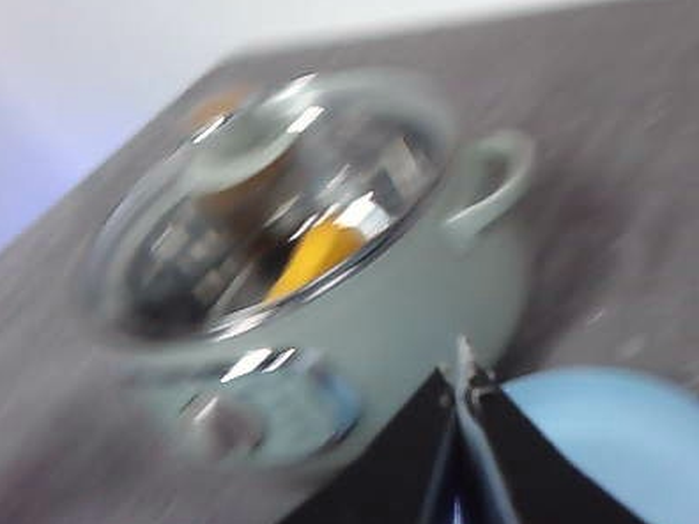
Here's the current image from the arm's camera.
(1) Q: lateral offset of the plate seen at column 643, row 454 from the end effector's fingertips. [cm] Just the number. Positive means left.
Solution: -9.0
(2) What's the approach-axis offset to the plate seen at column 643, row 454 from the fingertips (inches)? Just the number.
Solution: 8.2
